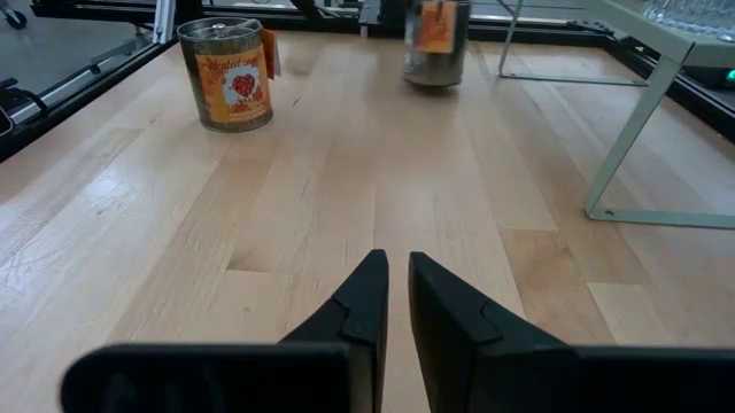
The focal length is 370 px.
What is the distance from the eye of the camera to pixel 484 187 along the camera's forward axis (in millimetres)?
322

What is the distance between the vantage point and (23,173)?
0.311 m

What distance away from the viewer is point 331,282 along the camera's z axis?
236 mm

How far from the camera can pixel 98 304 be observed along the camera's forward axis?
217 mm

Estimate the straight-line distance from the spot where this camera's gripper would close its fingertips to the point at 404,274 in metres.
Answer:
0.138

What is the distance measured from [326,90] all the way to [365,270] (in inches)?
16.20

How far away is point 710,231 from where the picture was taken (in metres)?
0.290

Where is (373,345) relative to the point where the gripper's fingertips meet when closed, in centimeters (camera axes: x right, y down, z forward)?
(-0.9, 0.5, -4.8)

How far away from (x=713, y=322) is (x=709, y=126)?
32.3 centimetres

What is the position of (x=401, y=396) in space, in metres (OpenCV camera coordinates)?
(0.017, 0.095, 0.185)

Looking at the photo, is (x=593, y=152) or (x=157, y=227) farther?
(x=593, y=152)

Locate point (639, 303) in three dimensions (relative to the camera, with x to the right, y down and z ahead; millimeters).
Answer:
(173, 62, 234)

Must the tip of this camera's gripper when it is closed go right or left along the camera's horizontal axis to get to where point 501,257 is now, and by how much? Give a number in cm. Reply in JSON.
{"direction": "right", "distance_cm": 8.4}

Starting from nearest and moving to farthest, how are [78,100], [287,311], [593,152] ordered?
[287,311] → [593,152] → [78,100]

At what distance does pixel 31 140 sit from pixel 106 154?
0.090 m

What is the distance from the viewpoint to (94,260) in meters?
0.242

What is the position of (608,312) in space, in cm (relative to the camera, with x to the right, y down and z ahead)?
(14.9, 6.6, 22.8)

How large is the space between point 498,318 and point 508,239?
0.729ft

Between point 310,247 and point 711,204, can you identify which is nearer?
point 310,247

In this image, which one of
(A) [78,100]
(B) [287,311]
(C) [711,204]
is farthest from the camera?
(A) [78,100]

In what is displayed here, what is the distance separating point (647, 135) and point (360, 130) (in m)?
0.319

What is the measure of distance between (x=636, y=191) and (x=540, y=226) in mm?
118

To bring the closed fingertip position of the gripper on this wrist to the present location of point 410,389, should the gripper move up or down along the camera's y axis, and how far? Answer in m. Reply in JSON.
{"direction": "down", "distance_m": 0.075}

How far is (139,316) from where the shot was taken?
21.2cm

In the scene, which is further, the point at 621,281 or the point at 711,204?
the point at 711,204

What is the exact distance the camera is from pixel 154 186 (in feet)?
0.998

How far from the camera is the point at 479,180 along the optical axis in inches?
12.96
